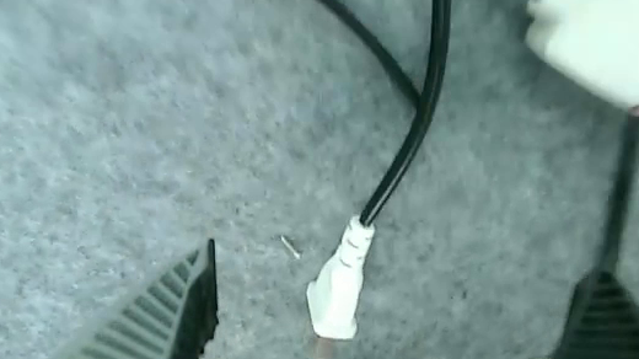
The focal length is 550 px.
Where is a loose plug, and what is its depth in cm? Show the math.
Location: (336, 290)
Endpoints: (319, 273), (363, 281)
Size in pixels = √((363 - 319)² + (281 - 273)²) = 45 px
Real size ≈ 1.5 cm
Depth = focal length × real size / size in pixels = 550 × 1.5 / 45 = 18.3 cm
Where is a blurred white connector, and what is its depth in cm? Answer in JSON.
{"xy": [612, 33], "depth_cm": 13.5}
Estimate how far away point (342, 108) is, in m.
0.17
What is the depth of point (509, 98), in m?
0.17
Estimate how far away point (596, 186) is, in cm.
18.1
